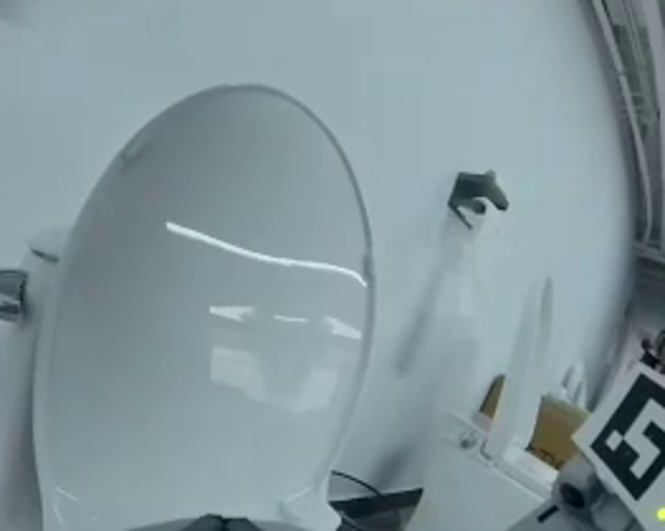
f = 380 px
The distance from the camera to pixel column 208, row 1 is 53.4 cm.
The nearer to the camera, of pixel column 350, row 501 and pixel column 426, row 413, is pixel column 350, row 501.
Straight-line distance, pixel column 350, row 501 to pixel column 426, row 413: 39.7 cm.
